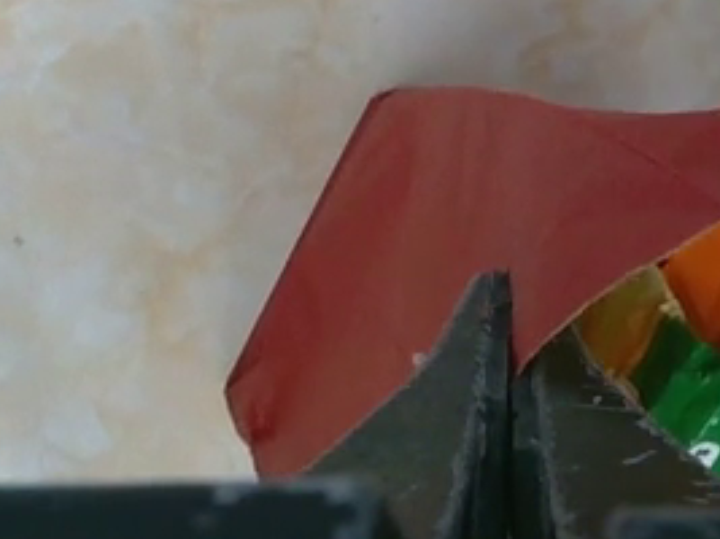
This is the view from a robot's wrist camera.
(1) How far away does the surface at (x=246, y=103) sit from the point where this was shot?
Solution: 14.1 in
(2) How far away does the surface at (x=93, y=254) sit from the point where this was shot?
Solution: 14.1 in
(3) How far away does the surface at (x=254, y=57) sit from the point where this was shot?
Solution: 14.0 in
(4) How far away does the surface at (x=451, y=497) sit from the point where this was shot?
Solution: 3.0 in
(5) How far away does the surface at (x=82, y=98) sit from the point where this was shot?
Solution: 13.9 in
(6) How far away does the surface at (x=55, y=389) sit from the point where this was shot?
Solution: 14.2 in
